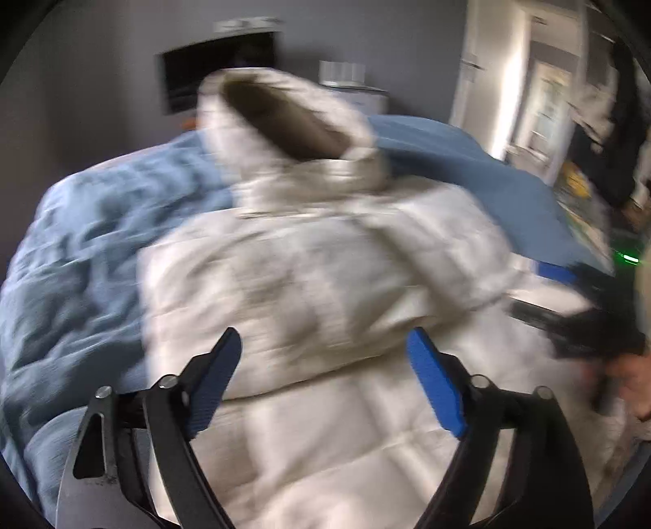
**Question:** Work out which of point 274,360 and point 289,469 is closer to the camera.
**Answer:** Point 289,469

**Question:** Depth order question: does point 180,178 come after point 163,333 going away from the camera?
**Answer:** Yes

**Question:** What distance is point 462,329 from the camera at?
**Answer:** 24.7 centimetres

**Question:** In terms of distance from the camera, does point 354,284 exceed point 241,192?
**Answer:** No

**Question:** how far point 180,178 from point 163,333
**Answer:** 38.9 centimetres

